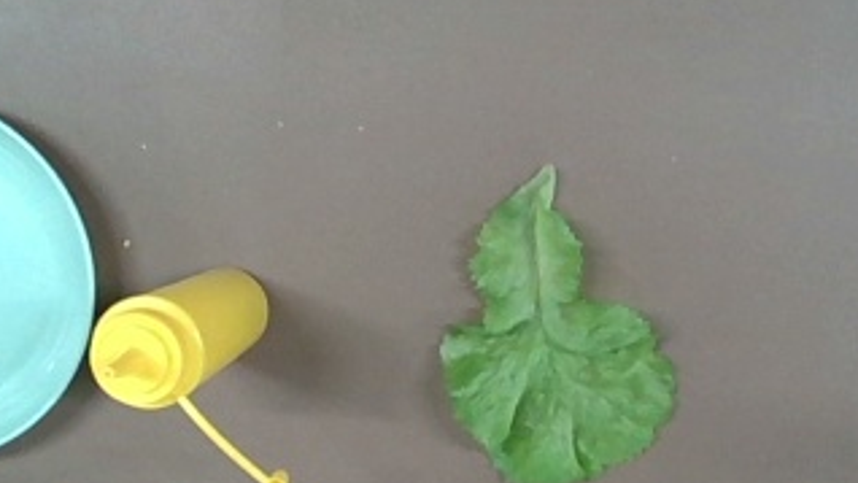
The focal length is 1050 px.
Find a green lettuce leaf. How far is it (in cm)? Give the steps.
Pixel: (549, 349)
Endpoints: (475, 245), (612, 465)
Apparent size = sqrt((612 - 475)^2 + (465 - 245)^2) = 259 px
Physical size ≈ 14.1 cm
Depth = focal length * physical size / apparent size = 1050 * 14.1 / 259 = 57.2 cm
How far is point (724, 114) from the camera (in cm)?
54.7
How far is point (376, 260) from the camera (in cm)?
56.4
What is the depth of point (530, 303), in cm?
55.5
